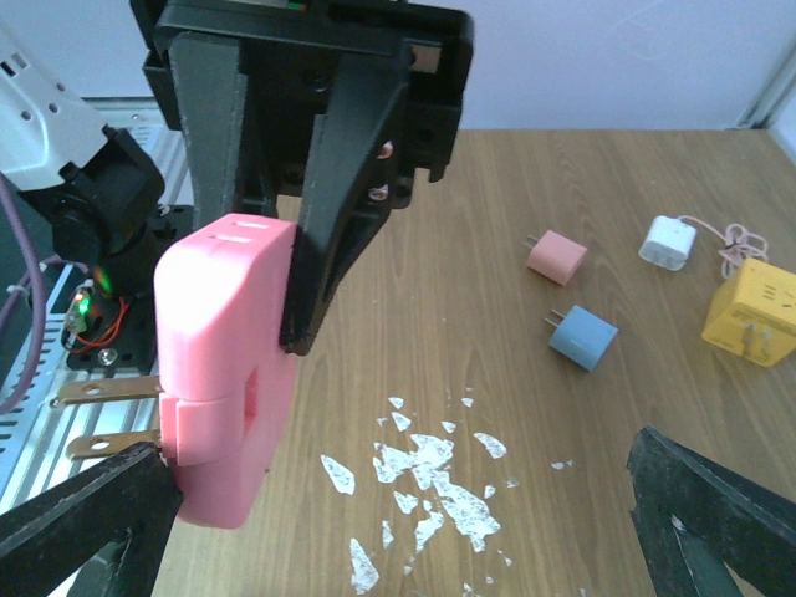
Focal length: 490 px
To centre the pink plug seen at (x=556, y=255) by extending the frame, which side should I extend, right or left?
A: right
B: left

A: right

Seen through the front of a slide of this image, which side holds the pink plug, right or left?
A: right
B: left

A: right

